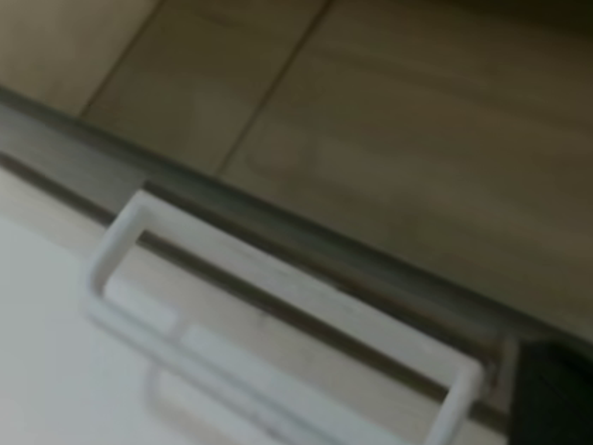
- the white loop handle at 271,362 horizontal side vs hand: right
- viewer distance to the white loop handle at 271,362: 0.30 meters
